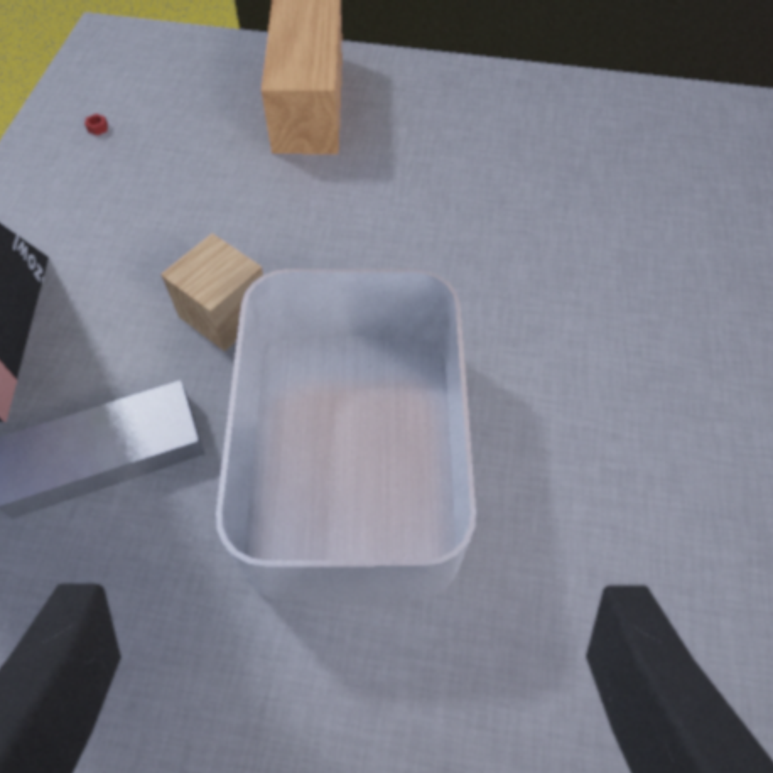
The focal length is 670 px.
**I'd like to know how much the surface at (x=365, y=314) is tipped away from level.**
90 deg.

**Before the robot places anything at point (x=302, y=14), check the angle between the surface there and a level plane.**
0 deg.

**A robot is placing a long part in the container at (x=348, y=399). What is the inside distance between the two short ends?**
4 inches.

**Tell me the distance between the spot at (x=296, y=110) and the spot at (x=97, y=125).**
4 inches.

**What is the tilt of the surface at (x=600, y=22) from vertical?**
0 deg.

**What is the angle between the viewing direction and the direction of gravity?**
31 deg.

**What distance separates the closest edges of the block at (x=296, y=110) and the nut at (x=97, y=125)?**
3 inches.

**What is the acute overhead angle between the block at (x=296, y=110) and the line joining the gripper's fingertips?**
90 deg.

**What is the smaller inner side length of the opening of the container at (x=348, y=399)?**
3 inches.

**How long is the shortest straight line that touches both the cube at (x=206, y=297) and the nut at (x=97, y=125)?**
5 inches.

